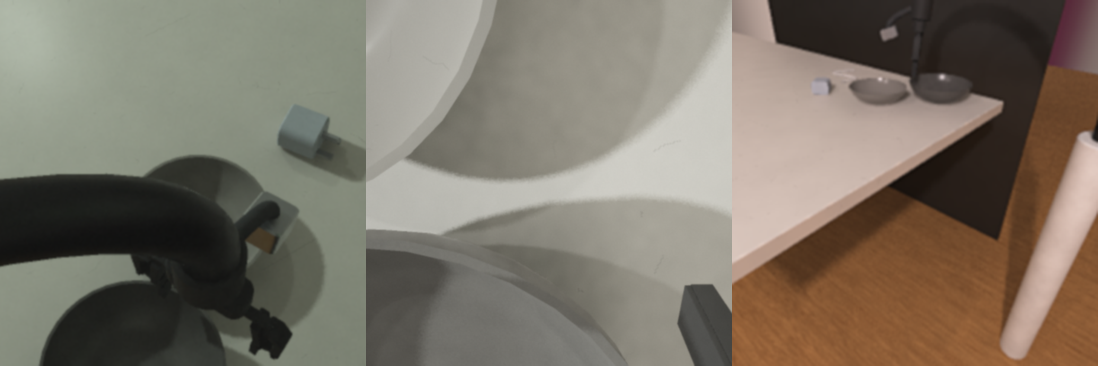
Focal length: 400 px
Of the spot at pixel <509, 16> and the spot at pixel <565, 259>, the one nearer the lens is the spot at pixel <509, 16>.
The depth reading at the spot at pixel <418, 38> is 11.3 centimeters.
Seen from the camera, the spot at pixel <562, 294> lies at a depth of 11.0 centimeters.
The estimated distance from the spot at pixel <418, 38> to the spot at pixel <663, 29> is 7.1 centimeters.
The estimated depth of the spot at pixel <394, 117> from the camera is 11.1 centimeters.
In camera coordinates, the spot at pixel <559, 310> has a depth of 10.4 centimeters.
